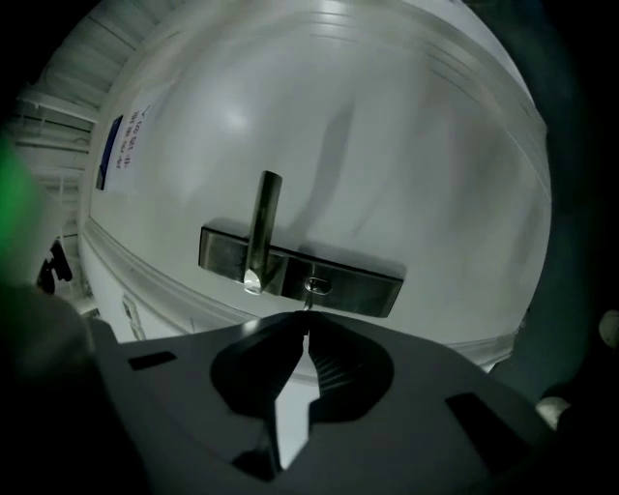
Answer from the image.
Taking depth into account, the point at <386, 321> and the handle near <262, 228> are 9.7 inches apart.
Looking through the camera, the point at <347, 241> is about 7.8 inches away.
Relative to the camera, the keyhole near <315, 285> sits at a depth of 8.0 inches.
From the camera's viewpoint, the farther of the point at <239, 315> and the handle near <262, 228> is the point at <239, 315>.
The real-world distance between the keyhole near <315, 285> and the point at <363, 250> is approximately 3.3 inches.
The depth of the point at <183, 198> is 8.0 inches.
